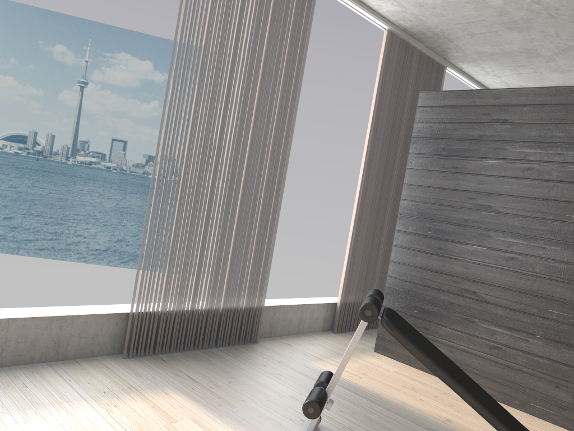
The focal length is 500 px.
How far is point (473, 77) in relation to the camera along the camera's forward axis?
5.43m

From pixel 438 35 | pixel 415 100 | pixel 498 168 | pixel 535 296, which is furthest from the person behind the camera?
pixel 415 100

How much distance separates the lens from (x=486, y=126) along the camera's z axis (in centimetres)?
360

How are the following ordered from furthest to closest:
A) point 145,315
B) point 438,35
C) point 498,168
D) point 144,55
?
point 144,55 > point 438,35 > point 498,168 > point 145,315

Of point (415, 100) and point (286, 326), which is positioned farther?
point (415, 100)

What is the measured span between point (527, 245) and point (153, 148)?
30.3 metres

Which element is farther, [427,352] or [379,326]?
[379,326]

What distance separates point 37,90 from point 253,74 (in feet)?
100

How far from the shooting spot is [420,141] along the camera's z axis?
396 cm

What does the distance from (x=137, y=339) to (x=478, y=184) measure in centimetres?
256

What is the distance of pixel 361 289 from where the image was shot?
4.63 meters

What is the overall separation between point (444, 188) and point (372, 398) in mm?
1658

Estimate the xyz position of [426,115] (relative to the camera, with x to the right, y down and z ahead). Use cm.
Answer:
(111, -79, 394)

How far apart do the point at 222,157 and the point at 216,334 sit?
125 centimetres

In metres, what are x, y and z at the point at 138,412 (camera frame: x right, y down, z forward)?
(-0.70, 0.93, 2.35)

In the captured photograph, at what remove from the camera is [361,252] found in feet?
14.9

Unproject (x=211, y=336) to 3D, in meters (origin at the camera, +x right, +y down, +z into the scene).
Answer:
(-0.53, 0.84, 3.44)

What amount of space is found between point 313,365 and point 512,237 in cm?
162

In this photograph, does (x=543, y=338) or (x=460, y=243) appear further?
(x=460, y=243)

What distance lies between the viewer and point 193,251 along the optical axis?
10.6 feet

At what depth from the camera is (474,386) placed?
2143 mm

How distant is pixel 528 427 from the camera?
2.99m

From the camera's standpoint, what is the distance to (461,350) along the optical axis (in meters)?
3.57
